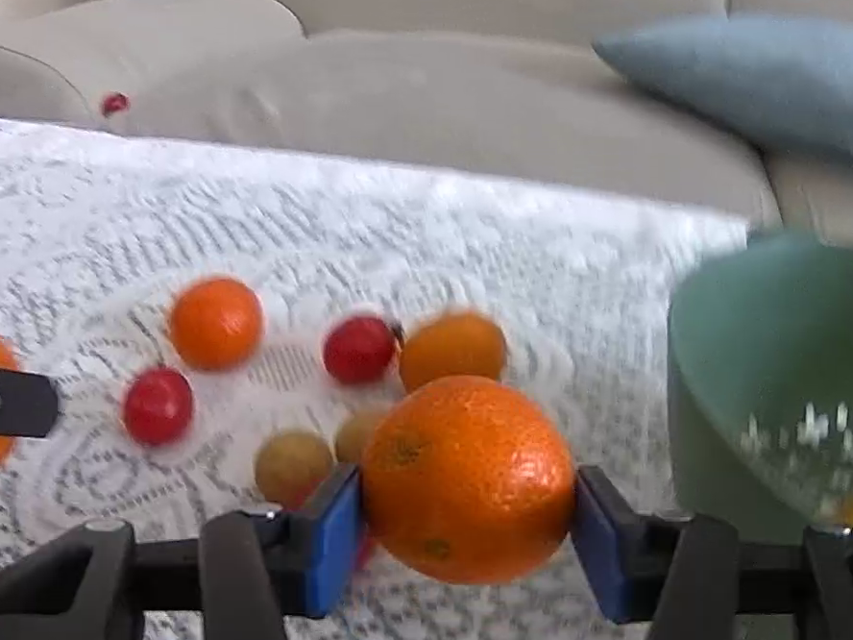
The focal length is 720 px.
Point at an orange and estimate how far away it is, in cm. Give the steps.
Position in the image: (467, 471)
Edges: (361, 480), (573, 480)
Apparent span = 573 - 361 = 212 px
Physical span ≈ 4.0 cm
Distance from the camera = focal length · physical span / apparent span = 720 · 4.0 / 212 = 13.6 cm
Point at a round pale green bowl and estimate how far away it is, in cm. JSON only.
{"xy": [776, 328], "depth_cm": 27.6}
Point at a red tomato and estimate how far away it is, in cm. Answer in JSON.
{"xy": [157, 406], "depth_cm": 25.7}
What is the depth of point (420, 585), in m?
0.220
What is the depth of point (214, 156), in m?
0.571
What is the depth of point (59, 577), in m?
0.074
